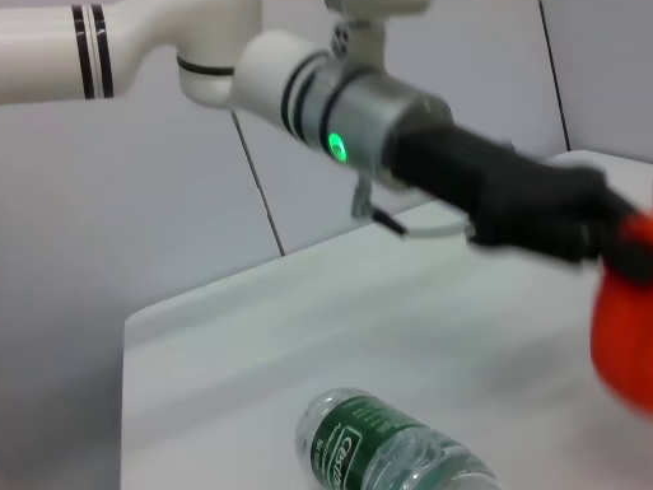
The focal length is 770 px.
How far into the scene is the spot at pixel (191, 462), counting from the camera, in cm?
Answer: 55.5 centimeters
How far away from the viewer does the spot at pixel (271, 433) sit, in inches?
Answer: 22.1 inches
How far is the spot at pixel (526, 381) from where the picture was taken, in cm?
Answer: 52.3 centimeters
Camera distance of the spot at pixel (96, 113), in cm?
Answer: 84.8 centimeters
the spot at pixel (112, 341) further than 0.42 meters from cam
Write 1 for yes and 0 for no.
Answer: 1
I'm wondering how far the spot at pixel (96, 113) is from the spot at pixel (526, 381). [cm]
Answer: 55.5 centimeters
